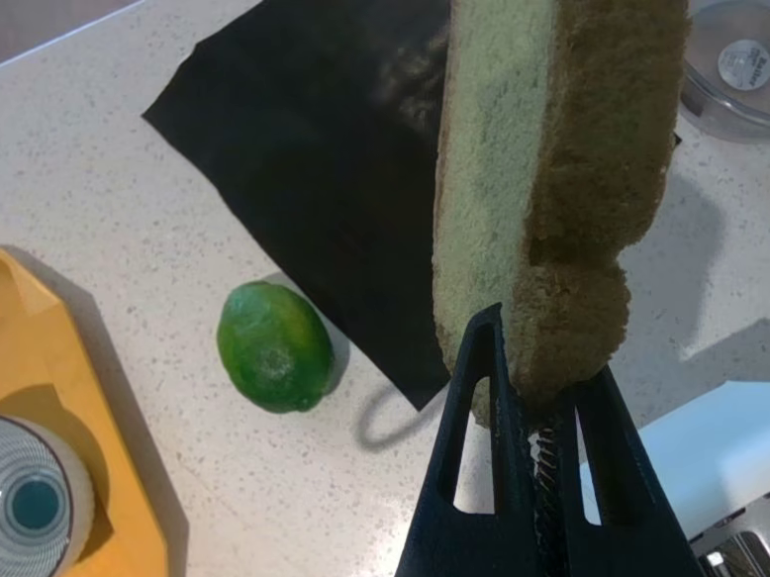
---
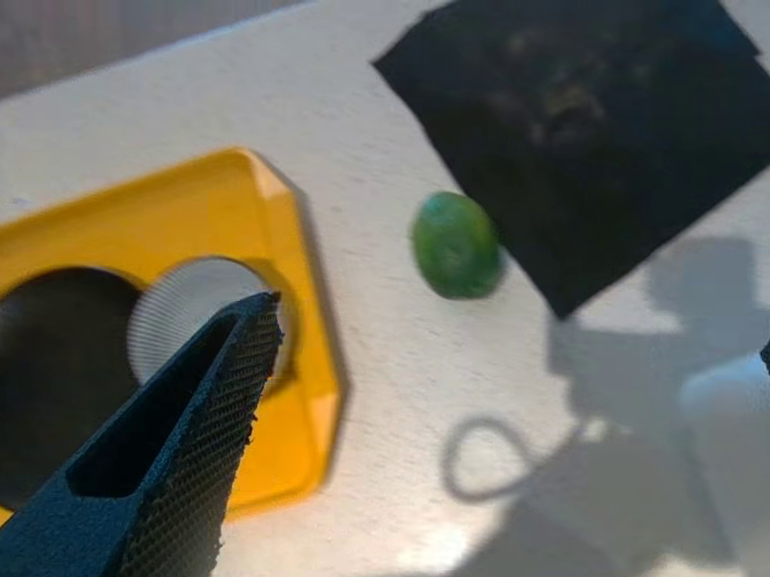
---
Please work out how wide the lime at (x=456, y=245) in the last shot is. Close to 61 mm.
